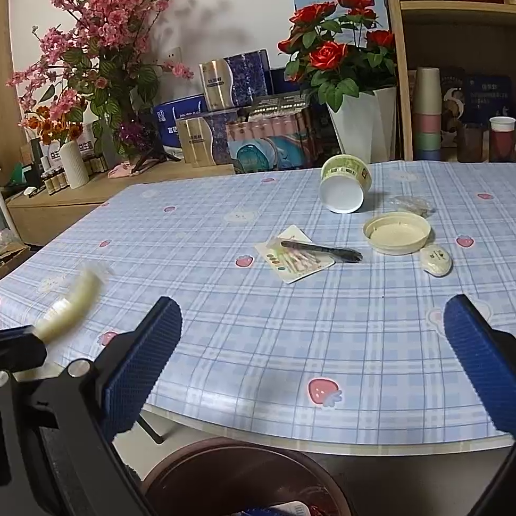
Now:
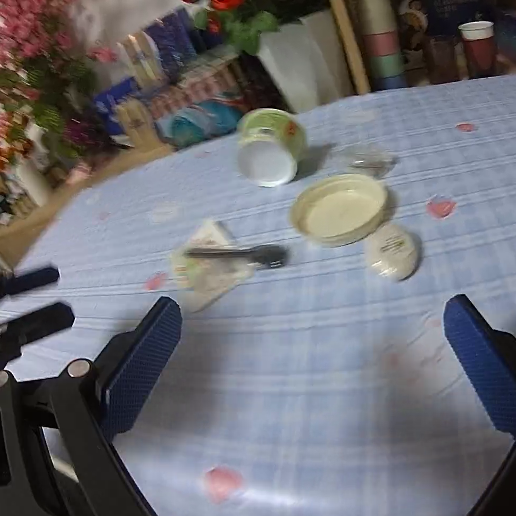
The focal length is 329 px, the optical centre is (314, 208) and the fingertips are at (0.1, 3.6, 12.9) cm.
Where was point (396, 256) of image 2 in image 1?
[439, 261]
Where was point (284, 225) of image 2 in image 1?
[353, 238]
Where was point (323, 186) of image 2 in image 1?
[384, 218]
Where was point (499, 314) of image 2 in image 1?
[501, 300]
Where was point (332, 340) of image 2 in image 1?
[397, 304]
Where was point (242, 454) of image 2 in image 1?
[336, 368]
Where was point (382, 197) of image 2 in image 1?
[427, 229]
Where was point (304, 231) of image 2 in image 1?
[372, 242]
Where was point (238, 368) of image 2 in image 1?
[328, 318]
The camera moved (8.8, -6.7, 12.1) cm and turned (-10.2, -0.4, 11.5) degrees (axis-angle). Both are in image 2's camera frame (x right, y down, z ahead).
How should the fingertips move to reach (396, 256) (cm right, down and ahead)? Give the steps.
Same point in image 1: (439, 261)
Lens distortion: small
Corrected for the turn = (439, 261) rotated by (10.2, 0.4, -11.5) degrees = (443, 176)
Parallax in y = 176 - 256 = -80 px
Pixels from centre = 176 - 208 = -32 px
Depth = (focal length * move down - pixels from centre * move ahead) / parallax = (329 * (-6.7) - (-32) * 12.1) / (-80) = (-2204.3 - (-387.2)) / (-80) = -1817.1 / (-80) = 22.7 cm
Right of the camera ≈ 5.8 cm
Down from the camera ≈ 3.4 cm
Offset = (right, down, depth) - fingertips = (5.8, 3.4, 22.7) - (0.1, 3.6, 12.9) = (5.7, -0.2, 9.8) cm
If I closed now, would that point be between the fingertips? no
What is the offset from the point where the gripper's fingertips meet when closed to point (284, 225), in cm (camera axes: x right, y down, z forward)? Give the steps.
Same point in image 1: (353, 238)
Lens distortion: small
Corrected for the turn = (353, 238) rotated by (10.2, 0.4, -11.5) degrees = (355, 171)
Parallax in x = 355 - 284 = 71 px
Pixels from centre = 355 - 314 = 41 px
Depth = (focal length * move right - pixels from centre * move ahead) / parallax = (329 * 8.8 - 41 * 12.1) / 71 = (2895.2 - 496.1) / 71 = 2399.1 / 71 = 33.8 cm
Right of the camera = (x - centre x) * depth / focal length = (284 - 314) * 33.8 / 329 = -3.1 cm
Down from the camera = (y - centre y) * depth / focal length = (225 - 208) * 33.8 / 329 = 1.7 cm
Offset = (right, down, depth) - fingertips = (-3.1, 1.7, 33.8) - (0.1, 3.6, 12.9) = (-3.2, -1.9, 20.9) cm
If I closed now, would that point be between the fingertips? no
